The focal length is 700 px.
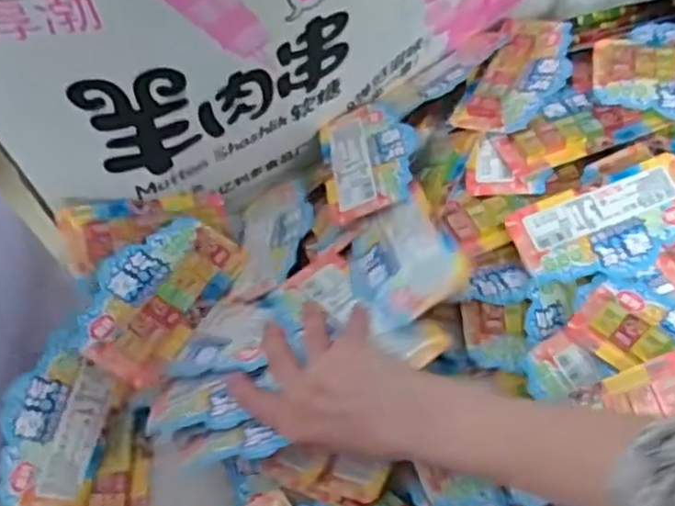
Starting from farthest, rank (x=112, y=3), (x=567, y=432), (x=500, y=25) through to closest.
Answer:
(x=500, y=25)
(x=112, y=3)
(x=567, y=432)

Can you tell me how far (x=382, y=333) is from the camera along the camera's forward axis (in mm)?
470

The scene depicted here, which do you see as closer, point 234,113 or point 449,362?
point 449,362

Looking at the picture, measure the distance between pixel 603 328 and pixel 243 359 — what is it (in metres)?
0.253

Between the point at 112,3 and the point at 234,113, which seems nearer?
the point at 112,3

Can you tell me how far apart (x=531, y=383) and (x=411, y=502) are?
0.119m

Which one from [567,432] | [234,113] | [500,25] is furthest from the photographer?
[500,25]

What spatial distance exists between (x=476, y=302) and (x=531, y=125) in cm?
15.9

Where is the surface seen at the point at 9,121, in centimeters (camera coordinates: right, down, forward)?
(-21.1, -8.0, 52.8)

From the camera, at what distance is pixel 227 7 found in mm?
481

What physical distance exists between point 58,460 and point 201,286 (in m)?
0.164

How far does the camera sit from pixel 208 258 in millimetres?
584

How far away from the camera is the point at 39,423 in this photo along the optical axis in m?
0.516

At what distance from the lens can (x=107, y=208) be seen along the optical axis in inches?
22.68

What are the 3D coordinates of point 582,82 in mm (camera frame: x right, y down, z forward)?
(211, -141, 598)

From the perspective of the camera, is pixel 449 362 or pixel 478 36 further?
pixel 478 36

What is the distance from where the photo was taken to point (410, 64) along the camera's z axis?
65.3cm

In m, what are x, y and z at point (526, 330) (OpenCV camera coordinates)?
(0.142, 0.058, 0.499)

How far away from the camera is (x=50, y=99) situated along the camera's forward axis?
0.514 m

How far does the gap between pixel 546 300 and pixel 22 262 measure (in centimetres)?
40.6

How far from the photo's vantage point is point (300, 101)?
60.2cm

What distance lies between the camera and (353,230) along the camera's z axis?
0.548 metres

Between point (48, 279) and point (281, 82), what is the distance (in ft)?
0.802
